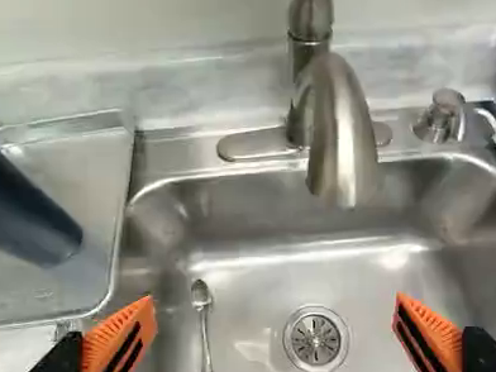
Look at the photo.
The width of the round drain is 0.111 metres.
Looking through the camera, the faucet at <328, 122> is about 0.201 metres away.
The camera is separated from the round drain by 0.531 metres.
